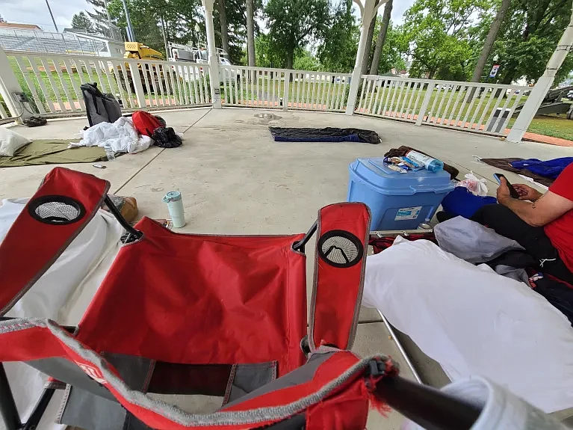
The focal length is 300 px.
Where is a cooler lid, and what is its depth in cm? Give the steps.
Pixel: (400, 179)
Edge pixels: (350, 169), (453, 187)
Apparent size = sqrt((453 - 350)^2 + (187 - 169)^2) = 105 px
Real size ≈ 64.7 cm
Depth = focal length * real size / apparent size = 300 * 64.7 / 105 = 184.9 cm
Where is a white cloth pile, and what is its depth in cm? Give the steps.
Pixel: (115, 137)
Edge pixels: (70, 143), (151, 138)
Apparent size = sqrt((151 - 70)^2 + (143 - 138)^2) = 81 px
Real size ≈ 87.3 cm
Depth = focal length * real size / apparent size = 300 * 87.3 / 81 = 323.3 cm
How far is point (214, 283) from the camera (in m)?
1.253
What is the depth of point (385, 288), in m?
1.361
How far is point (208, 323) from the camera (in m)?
1.198
